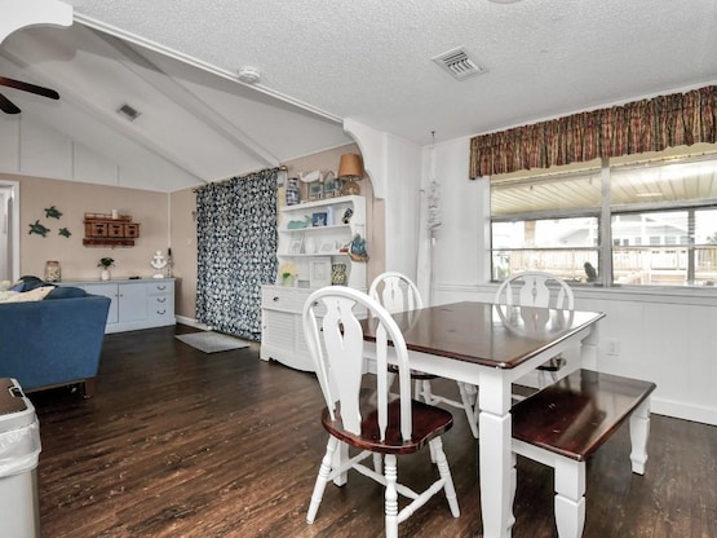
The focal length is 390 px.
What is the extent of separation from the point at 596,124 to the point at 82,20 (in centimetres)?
339

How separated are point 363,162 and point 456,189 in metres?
0.99

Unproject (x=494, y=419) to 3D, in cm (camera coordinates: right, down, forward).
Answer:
(48, 53, 138)

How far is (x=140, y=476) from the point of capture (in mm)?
1978

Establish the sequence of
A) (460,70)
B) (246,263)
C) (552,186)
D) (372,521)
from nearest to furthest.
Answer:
(372,521), (460,70), (552,186), (246,263)

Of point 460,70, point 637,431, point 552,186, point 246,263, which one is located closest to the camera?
point 637,431

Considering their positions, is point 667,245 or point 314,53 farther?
point 667,245

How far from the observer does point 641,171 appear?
2976 mm

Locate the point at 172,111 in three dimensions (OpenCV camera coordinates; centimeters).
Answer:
(-225, -189, 461)

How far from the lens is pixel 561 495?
54.2 inches

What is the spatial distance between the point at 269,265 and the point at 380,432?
146 inches

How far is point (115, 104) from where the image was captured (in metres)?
4.73

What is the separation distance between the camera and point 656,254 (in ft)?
9.61

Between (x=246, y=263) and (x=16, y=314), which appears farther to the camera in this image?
(x=246, y=263)

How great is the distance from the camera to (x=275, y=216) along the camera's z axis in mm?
4770

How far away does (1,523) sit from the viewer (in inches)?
42.9

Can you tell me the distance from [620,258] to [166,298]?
20.3 ft

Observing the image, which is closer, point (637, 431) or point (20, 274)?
point (637, 431)

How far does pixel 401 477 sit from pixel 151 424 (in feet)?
5.69

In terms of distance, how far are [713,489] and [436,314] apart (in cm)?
155

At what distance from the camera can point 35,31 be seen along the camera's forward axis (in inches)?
146

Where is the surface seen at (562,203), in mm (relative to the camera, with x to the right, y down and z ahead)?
(1748, -560, 3339)

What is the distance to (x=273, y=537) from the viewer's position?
1548 mm
